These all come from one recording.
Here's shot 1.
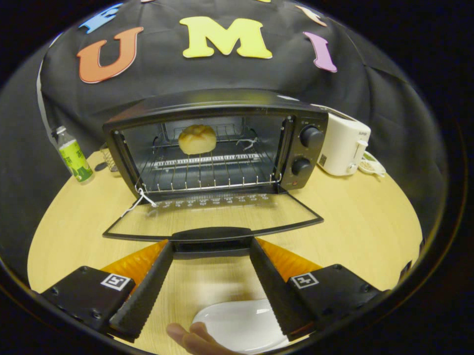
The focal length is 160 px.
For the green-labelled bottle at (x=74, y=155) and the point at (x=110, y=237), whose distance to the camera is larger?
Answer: green-labelled bottle at (x=74, y=155)
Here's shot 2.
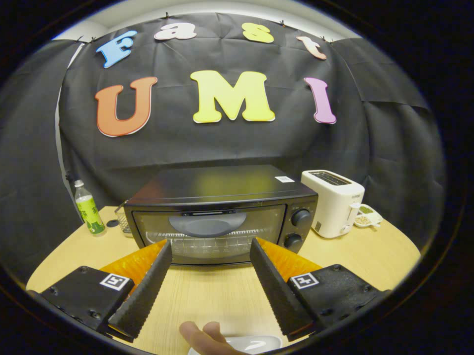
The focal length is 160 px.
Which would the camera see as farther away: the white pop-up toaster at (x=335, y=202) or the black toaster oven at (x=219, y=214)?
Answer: white pop-up toaster
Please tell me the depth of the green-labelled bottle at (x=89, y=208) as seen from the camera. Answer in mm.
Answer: 299
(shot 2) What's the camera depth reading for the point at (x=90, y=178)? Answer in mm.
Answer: 502
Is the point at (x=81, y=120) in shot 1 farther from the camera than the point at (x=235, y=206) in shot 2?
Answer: Yes.
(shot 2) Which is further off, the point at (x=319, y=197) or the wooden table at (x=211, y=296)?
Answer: point at (x=319, y=197)
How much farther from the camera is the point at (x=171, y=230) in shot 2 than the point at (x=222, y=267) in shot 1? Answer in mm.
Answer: 37
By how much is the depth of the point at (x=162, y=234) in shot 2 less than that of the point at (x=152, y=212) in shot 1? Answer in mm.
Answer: 36
